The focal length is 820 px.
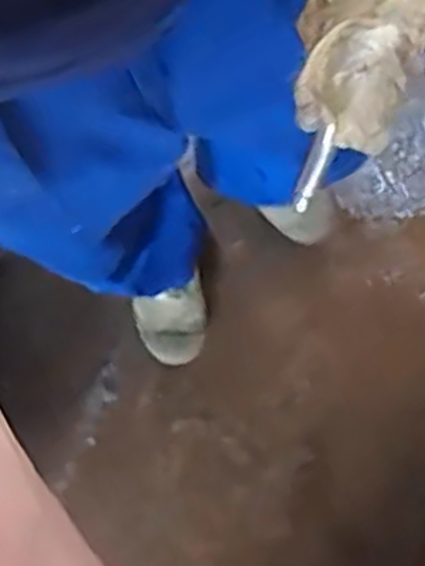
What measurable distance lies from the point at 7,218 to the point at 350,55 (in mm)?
369

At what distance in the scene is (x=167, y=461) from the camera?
1.275 meters

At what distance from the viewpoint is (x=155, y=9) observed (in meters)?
0.479

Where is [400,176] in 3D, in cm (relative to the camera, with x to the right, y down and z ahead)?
(30.5, -17.4, 130.2)

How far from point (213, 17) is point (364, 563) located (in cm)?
90.6

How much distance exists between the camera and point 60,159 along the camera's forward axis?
60.8 cm

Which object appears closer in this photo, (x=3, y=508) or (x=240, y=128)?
(x=3, y=508)

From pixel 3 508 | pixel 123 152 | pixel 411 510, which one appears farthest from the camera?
pixel 411 510

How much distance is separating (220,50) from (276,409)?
31.83 inches

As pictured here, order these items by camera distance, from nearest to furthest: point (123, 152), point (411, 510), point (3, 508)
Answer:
1. point (3, 508)
2. point (123, 152)
3. point (411, 510)

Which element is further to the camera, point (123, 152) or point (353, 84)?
point (123, 152)

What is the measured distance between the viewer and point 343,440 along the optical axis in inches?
49.97

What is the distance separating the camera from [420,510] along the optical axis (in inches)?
48.09

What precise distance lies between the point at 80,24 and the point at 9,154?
12.3cm

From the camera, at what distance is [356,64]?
1.210ft

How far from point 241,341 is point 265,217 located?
20.0cm

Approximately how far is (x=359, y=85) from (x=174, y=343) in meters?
0.913

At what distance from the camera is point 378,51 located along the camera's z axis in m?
0.367

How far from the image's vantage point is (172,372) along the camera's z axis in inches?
51.36

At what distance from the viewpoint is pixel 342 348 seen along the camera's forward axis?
4.262 ft

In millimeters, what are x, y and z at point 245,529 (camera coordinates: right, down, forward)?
(52, 361, 1233)

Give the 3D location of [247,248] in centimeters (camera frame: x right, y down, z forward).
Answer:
(5.7, -5.7, 132.0)
